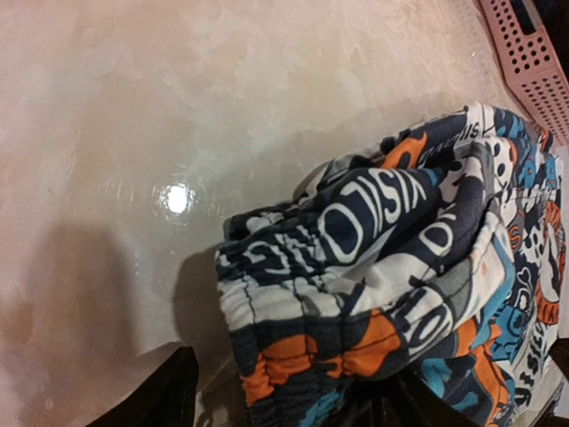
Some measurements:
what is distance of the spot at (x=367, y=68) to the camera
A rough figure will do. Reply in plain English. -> I'd say 0.16 m.
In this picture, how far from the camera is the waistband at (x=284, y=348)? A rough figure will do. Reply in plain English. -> Its depth is about 0.07 m.
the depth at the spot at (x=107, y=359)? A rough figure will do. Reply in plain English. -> The spot at (x=107, y=359) sits about 0.09 m away.
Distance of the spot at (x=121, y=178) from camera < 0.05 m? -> no
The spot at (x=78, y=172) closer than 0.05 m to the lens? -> no
